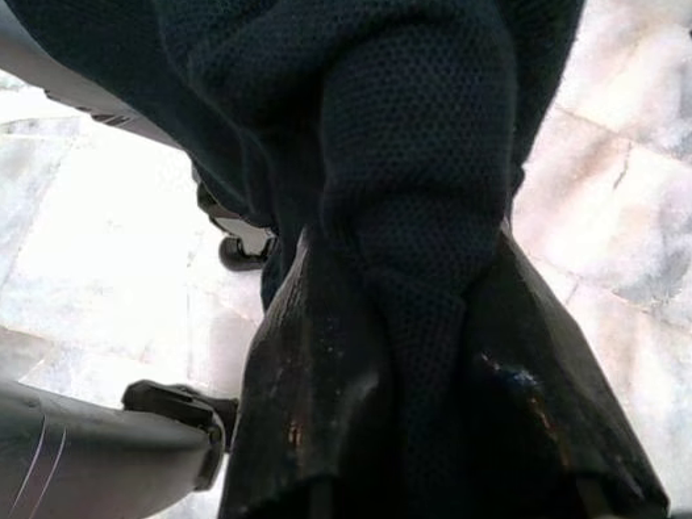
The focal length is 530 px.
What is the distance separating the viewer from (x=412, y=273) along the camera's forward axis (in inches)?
2.39

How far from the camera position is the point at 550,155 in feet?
2.765

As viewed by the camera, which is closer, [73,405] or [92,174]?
[73,405]

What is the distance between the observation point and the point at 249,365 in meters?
0.065

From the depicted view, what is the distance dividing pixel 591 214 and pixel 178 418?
2.209 ft

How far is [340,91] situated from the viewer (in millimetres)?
61

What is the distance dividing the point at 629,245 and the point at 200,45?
85.9 cm

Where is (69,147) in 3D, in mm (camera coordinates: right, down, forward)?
(-458, -185, 884)

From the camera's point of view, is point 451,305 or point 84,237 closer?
point 451,305

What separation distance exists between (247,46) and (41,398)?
0.283 meters

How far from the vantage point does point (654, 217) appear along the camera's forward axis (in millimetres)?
806

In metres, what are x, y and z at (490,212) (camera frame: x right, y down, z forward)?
(0.017, -0.006, 0.062)

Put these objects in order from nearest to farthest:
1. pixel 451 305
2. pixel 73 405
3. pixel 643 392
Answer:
pixel 451 305, pixel 73 405, pixel 643 392

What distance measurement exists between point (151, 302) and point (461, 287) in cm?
79.1

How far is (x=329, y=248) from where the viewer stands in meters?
0.068

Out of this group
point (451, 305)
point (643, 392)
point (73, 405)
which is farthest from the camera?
point (643, 392)

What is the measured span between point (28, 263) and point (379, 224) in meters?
0.913

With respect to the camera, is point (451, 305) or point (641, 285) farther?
point (641, 285)

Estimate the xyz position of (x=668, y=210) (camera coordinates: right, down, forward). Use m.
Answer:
(0.508, -0.076, 0.807)

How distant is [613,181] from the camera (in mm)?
824

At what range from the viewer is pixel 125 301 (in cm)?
79.8

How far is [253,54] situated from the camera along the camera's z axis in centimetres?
6.4

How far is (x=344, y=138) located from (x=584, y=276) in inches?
32.02
